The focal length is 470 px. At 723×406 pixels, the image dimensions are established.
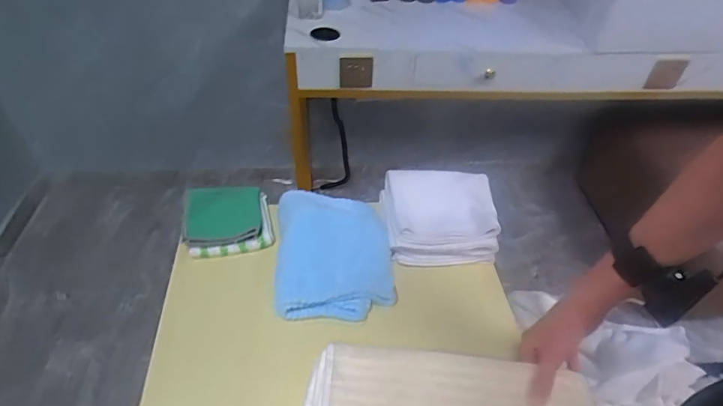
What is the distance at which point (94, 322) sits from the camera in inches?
59.25

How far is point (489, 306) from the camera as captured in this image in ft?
2.797

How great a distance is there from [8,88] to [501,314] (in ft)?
5.411

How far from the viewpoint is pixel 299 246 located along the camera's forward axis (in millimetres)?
709

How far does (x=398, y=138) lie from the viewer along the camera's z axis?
1887 mm

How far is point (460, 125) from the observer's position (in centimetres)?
191.2

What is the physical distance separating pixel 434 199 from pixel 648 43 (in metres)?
0.919

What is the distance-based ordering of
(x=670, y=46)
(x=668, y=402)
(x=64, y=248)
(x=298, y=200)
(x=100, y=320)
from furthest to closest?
(x=64, y=248) > (x=100, y=320) > (x=670, y=46) > (x=668, y=402) > (x=298, y=200)

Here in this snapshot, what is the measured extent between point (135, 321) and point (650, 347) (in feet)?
4.778

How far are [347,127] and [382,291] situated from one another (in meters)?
1.178

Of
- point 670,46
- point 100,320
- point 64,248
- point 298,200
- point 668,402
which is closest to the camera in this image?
point 298,200

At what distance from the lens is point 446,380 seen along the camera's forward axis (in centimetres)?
56.3

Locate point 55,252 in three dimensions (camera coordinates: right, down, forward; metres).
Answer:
(-1.153, 0.185, 1.760)

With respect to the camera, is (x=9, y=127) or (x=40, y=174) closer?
(x=9, y=127)

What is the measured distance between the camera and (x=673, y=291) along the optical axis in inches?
18.69

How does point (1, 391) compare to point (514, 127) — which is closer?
point (1, 391)

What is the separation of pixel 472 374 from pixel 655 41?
114.3 centimetres

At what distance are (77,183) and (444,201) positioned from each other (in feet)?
5.561

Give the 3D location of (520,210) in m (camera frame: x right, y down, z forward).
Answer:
(0.654, 0.032, 1.922)

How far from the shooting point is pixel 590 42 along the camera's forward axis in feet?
4.104

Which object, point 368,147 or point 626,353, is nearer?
point 626,353

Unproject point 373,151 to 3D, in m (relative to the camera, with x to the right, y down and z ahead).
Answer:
(0.051, -0.210, 1.904)

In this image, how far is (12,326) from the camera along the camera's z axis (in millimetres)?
1451
